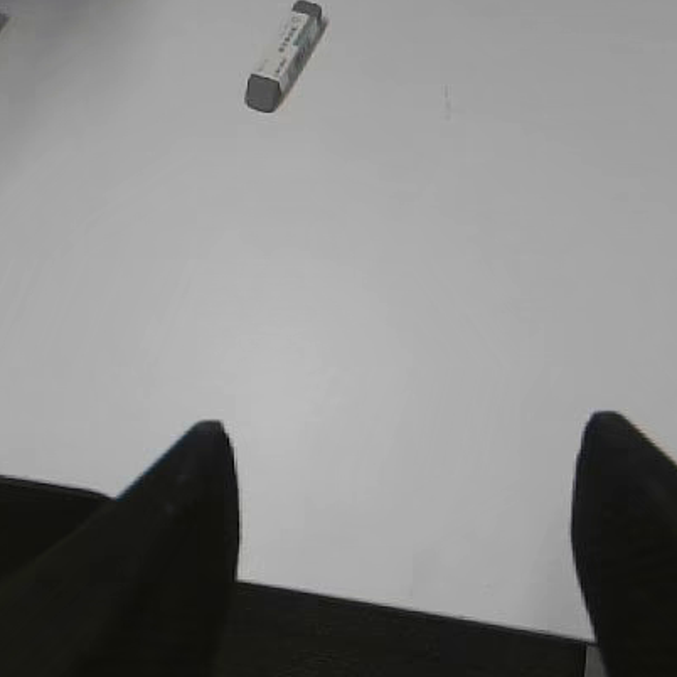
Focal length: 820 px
In the end effector frame, what up/down move lines me up with the grey-and-white eraser at column 280, row 69 in centimeters?
Answer: 1.2 centimetres up
Is the grey-and-white eraser at column 280, row 69 right of the gripper or left of it?
[A] left
[B] right
Answer: [A]
